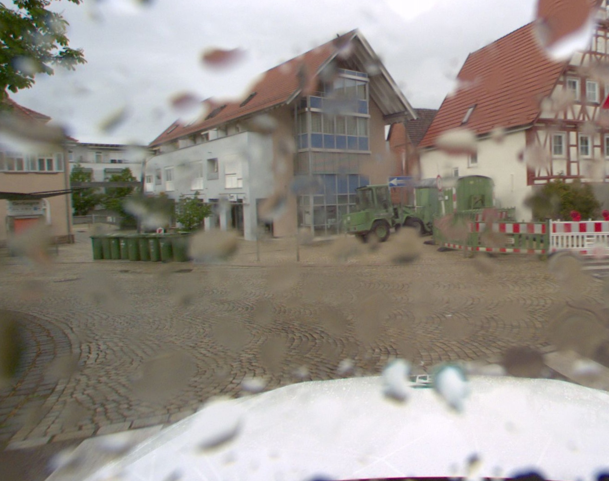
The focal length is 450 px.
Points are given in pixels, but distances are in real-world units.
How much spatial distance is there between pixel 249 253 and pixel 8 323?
11.6 metres

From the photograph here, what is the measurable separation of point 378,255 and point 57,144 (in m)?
29.4

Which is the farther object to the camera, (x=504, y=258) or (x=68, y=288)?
(x=68, y=288)

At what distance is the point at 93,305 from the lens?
10296 millimetres

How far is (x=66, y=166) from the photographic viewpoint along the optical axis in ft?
121

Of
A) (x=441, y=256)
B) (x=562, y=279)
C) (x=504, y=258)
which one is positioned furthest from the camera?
(x=441, y=256)

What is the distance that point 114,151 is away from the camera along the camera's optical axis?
8799cm

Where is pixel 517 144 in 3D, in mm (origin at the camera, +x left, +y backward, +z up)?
(-10071, -19327, 4486)

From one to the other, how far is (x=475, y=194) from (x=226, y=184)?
21.3m

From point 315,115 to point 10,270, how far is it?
18498 mm

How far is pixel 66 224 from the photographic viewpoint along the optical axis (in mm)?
37253

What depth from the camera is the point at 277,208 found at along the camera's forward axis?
32.9 metres

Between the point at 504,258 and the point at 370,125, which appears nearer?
the point at 504,258

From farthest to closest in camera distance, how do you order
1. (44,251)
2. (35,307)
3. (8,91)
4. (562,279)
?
(44,251)
(35,307)
(562,279)
(8,91)

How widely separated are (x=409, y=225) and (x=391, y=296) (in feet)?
41.0

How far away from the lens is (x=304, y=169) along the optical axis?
105ft

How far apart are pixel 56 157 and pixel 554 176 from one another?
33.5 meters

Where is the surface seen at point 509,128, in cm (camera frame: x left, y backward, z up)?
(-972, -1945, 526)

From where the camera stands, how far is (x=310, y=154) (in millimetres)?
31382

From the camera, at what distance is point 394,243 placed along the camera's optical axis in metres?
18.0

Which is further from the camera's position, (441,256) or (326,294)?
(441,256)

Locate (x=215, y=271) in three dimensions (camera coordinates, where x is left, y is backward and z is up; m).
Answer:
(2.53, -15.16, -0.90)

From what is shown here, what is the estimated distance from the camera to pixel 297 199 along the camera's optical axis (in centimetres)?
3355
